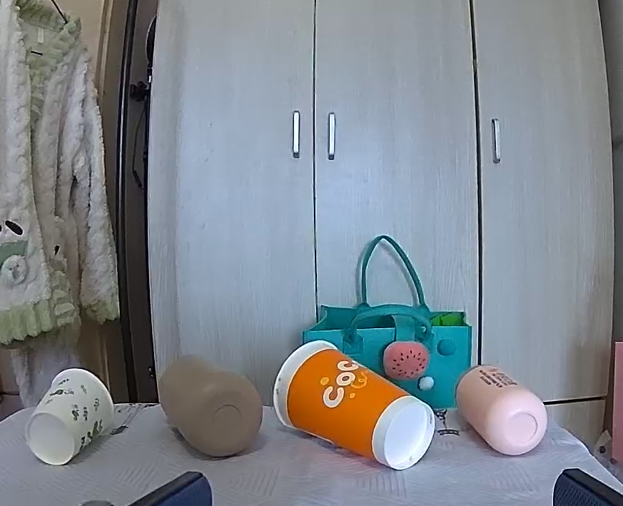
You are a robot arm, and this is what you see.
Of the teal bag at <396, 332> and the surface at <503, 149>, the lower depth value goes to the teal bag at <396, 332>.
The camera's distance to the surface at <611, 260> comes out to one hundred thirteen centimetres.
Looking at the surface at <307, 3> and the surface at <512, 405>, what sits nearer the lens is the surface at <512, 405>.
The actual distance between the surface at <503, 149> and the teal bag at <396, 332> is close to fifty-one centimetres.
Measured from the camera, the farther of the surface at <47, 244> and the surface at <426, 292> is the surface at <426, 292>.
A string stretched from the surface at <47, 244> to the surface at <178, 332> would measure thirty-five centimetres.
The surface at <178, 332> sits one hundred ten centimetres from the camera.
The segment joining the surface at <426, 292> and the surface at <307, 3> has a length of seventy centimetres.
